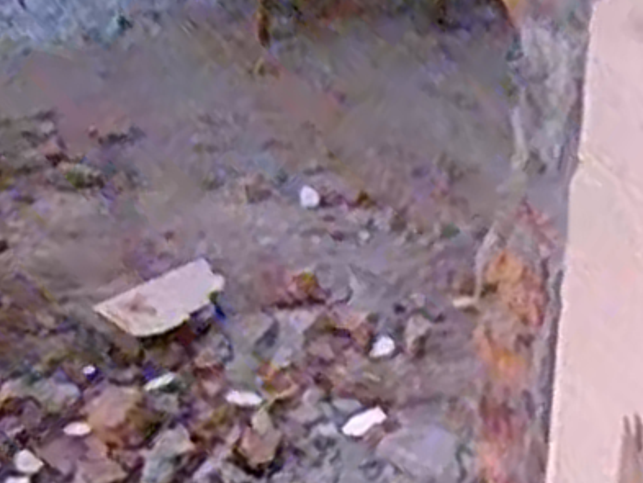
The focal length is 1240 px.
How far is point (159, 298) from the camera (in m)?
1.819
